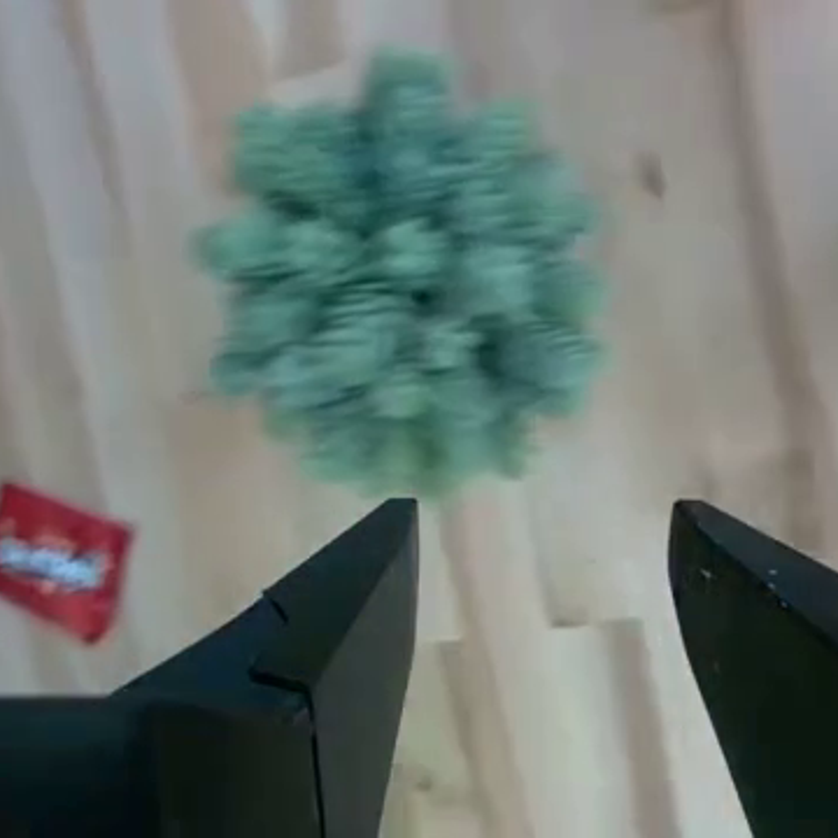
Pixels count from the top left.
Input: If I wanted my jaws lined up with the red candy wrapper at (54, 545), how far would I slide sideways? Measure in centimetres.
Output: 24.6 centimetres to the left
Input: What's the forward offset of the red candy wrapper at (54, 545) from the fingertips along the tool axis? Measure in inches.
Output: 10.2 inches
